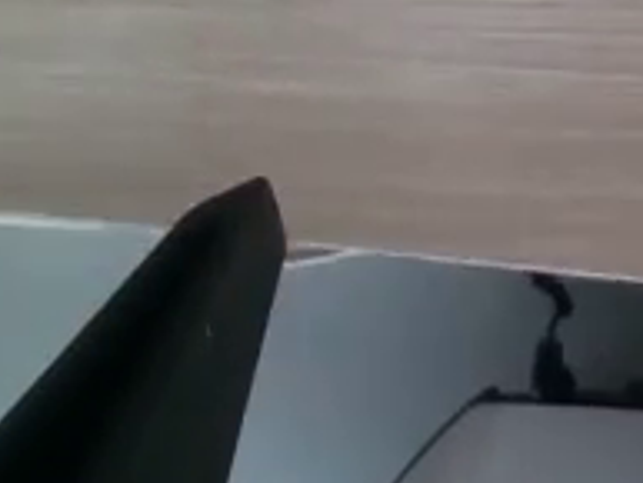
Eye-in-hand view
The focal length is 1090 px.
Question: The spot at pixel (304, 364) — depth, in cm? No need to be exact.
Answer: 121 cm

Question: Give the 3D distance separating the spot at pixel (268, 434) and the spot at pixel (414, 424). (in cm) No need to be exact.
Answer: 18 cm

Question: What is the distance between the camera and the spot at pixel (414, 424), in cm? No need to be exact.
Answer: 114 cm

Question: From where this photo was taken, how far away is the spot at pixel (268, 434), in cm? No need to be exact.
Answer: 125 cm

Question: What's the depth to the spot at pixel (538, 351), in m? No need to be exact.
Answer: 1.07 m

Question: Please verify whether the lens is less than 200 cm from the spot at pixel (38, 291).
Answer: Yes

